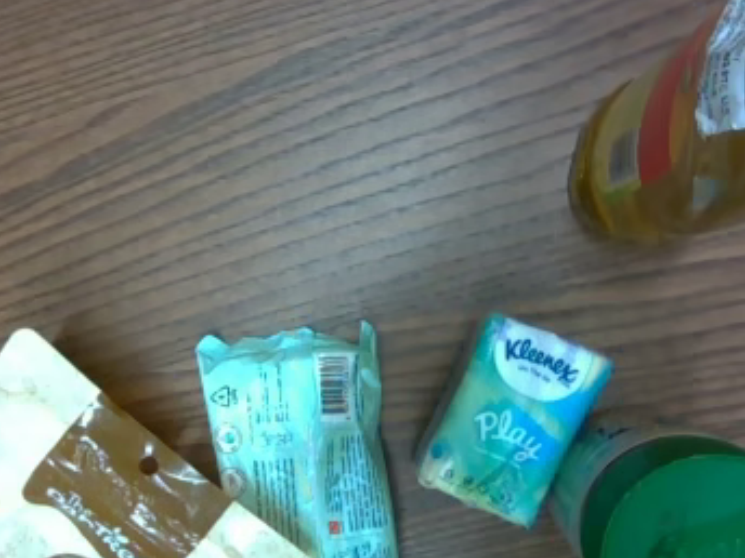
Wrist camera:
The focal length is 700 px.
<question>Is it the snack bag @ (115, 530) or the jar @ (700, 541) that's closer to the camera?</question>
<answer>jar</answer>
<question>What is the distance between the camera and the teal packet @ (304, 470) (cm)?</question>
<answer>29.3</answer>
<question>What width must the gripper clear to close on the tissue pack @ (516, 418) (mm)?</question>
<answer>50</answer>
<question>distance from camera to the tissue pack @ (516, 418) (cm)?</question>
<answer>27.2</answer>
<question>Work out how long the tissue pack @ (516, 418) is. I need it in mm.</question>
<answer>74</answer>
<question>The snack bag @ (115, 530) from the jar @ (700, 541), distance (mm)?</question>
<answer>207</answer>
